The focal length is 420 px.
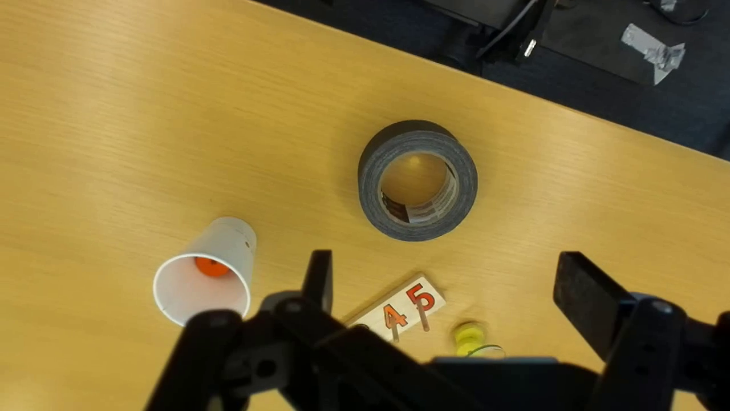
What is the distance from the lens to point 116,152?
1.454 ft

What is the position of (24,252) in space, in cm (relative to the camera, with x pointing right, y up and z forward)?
(-39.8, -5.2, 48.6)

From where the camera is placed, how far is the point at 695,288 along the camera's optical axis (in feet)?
1.801

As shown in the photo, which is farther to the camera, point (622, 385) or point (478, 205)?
point (478, 205)

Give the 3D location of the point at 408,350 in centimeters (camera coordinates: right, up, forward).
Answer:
(5.7, -19.6, 57.5)

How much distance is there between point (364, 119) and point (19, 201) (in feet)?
1.277

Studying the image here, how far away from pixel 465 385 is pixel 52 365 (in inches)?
26.29

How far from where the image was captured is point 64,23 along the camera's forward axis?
0.391 m

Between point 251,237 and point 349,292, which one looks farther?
point 349,292

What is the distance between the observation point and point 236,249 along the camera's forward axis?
1.379ft

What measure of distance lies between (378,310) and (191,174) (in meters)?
0.275

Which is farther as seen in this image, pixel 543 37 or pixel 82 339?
pixel 82 339

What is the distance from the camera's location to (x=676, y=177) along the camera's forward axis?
48.1 cm

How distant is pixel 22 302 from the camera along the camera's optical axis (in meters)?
0.514

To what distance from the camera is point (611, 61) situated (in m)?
0.524

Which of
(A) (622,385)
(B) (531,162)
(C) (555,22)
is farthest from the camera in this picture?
(C) (555,22)

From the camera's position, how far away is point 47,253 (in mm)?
488

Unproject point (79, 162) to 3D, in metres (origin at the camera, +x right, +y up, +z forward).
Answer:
(-0.306, 0.048, 0.446)

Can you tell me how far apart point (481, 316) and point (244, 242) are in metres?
0.320

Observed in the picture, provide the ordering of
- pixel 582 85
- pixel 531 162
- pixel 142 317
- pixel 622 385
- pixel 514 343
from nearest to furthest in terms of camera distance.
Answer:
pixel 622 385 < pixel 531 162 < pixel 142 317 < pixel 514 343 < pixel 582 85

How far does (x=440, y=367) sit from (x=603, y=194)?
471 mm

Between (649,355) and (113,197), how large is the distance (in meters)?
0.508

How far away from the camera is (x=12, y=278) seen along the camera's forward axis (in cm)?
49.9
